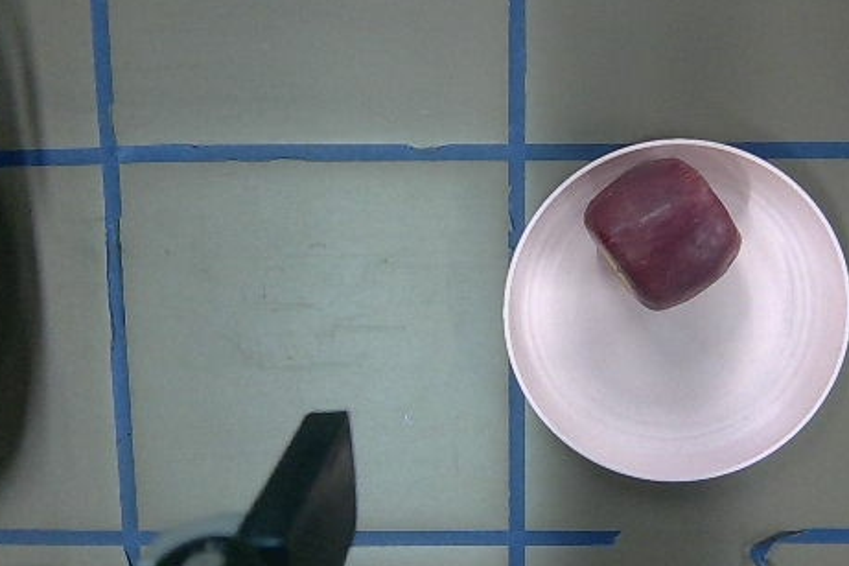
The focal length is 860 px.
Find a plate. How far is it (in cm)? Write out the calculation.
Location: (689, 391)
Opposite edges: (677, 141), (677, 480)
Apparent size = 480 - 141 = 339 px
Actual size ~ 19.8 cm
Depth = focal length * actual size / apparent size = 860 * 19.8 / 339 = 50.2 cm
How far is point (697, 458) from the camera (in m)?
0.509
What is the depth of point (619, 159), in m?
0.484
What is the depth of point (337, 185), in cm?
50.4
